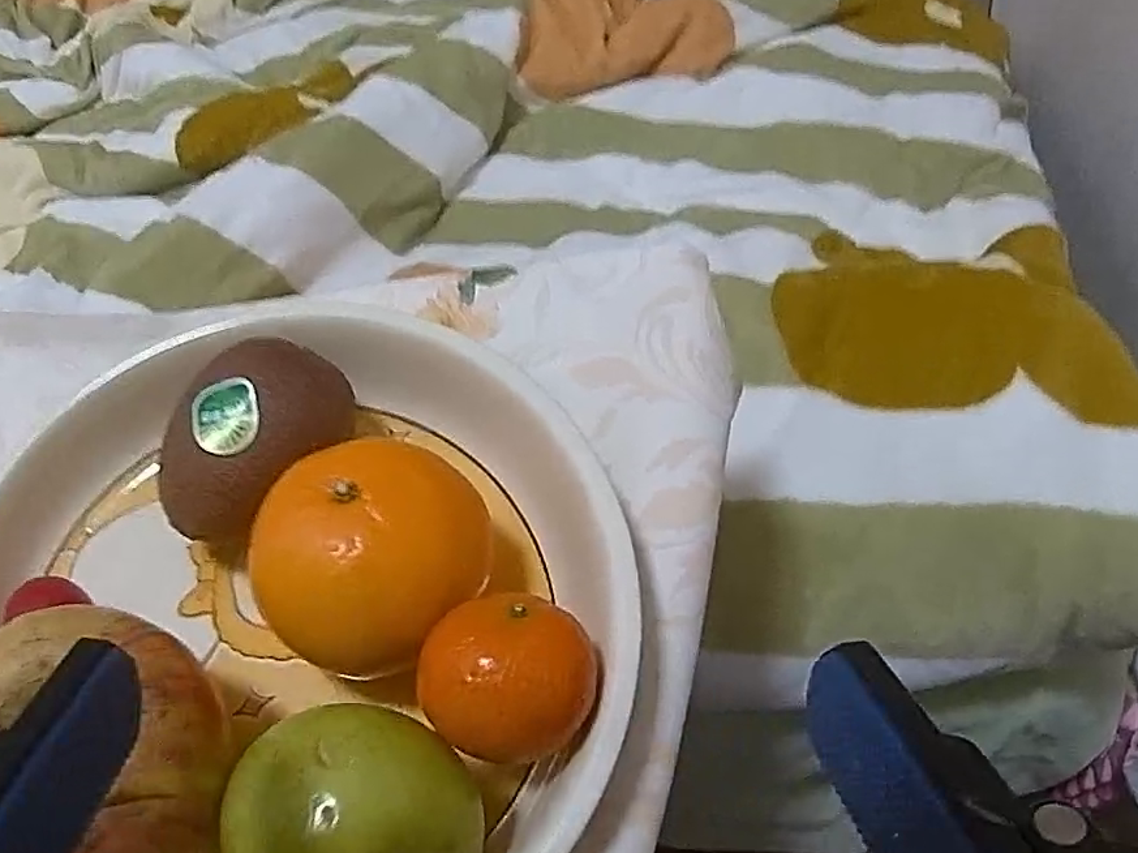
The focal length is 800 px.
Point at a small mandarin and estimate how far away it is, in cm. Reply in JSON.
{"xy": [509, 678], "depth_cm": 15.1}
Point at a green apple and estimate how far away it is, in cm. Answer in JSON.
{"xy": [348, 819], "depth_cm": 13.4}
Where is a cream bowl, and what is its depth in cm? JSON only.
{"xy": [613, 524], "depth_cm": 18.3}
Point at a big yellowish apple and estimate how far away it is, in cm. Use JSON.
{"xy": [168, 727], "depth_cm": 14.6}
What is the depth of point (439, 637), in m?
0.162
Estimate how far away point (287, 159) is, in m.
0.548
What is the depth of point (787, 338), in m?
0.394
